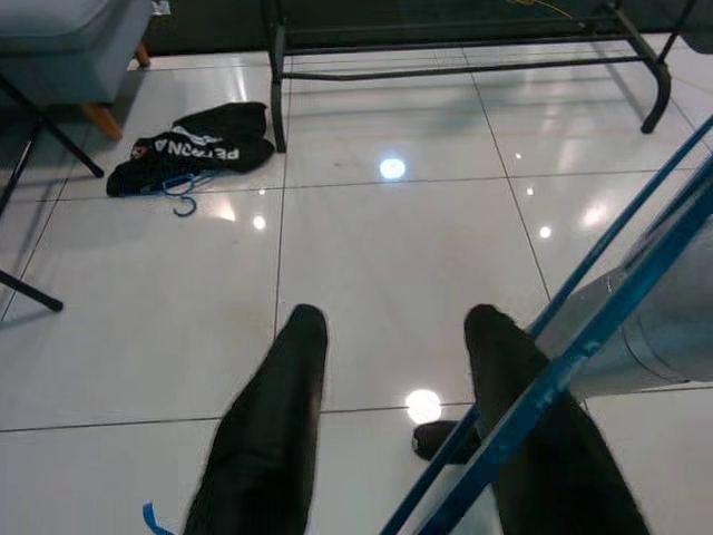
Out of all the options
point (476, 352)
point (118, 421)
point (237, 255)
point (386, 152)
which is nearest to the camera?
point (476, 352)

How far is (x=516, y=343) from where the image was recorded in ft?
0.286

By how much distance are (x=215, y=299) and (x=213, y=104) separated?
2.052ft

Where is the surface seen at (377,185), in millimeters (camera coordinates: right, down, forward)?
(46, -198, 1096)

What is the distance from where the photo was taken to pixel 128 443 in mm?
750

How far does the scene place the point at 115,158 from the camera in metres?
1.107

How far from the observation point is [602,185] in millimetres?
1129

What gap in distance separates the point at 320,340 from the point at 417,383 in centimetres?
76.1

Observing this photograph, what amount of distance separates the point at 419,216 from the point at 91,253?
2.377 feet

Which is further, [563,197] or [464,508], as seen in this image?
[563,197]

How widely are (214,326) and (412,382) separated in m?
0.394

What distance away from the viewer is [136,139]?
1142mm

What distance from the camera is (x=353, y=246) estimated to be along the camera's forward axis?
0.987 m

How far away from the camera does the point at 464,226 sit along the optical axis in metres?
1.034

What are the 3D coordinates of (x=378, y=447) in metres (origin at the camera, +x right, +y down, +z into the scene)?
(0.033, 0.302, 0.748)

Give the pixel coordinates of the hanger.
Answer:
(579, 336)

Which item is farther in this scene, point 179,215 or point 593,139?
point 593,139

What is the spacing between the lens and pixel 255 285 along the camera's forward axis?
92.3 cm
